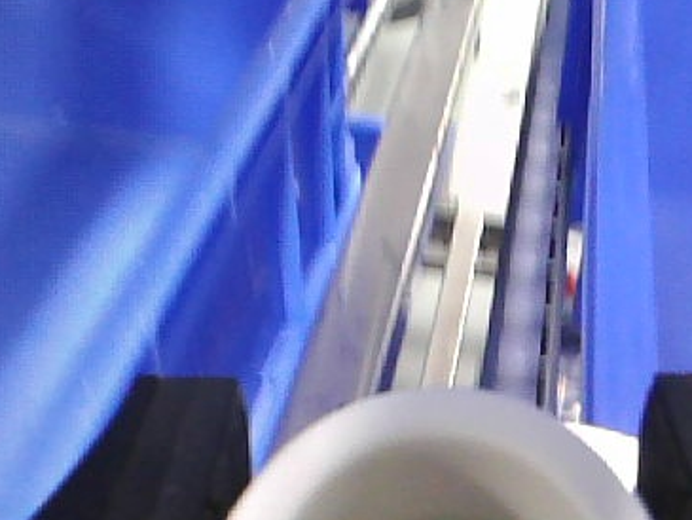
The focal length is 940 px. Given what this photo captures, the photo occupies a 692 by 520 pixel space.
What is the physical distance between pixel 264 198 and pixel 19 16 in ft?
0.827

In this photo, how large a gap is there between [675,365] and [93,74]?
37.1cm

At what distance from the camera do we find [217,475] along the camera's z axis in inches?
3.90

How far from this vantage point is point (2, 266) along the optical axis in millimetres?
518

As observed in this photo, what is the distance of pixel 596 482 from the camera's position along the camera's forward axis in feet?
0.309

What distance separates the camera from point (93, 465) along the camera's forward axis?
0.097 m

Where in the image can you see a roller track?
[463,143]

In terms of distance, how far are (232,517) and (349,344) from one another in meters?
0.368

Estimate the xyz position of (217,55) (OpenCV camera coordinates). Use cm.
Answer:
(-7.5, -11.9, 54.9)

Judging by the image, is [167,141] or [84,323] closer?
[84,323]

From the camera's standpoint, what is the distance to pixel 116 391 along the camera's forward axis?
0.262m

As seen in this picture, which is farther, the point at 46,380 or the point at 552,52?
the point at 552,52

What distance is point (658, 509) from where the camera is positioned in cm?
10.1

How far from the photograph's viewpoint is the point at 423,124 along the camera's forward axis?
0.585 metres

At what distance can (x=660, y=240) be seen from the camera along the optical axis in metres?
0.523

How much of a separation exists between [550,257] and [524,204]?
42 mm

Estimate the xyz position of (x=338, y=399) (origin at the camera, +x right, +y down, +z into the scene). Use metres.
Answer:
(-0.003, 0.064, 0.438)

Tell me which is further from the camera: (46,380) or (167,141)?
(167,141)
